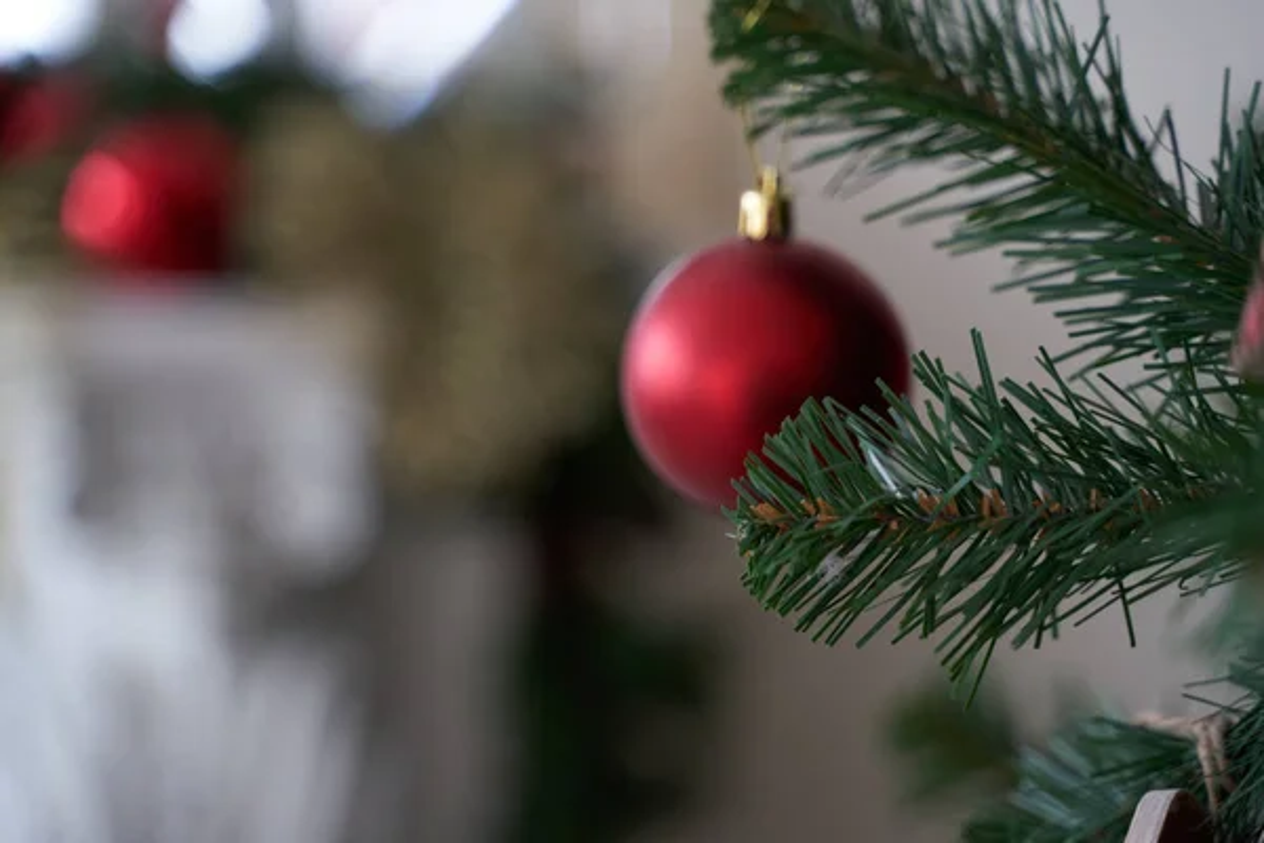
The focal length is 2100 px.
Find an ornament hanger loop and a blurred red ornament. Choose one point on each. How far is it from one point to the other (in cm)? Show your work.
Ornament hanger loop: at (765, 192), depth ~ 45.5 cm
Blurred red ornament: at (753, 350), depth ~ 42.4 cm
Difference across the image ~ 3.6 cm
Depth difference = 45.5 - 42.4 = 3.1 cm
Distance = sqrt(difference across the image**2 + depth difference**2) = sqrt(3.6**2 + 3.1**2) = 4.8 cm
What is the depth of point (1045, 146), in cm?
37.8
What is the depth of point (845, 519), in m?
0.340
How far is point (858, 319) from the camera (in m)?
0.429
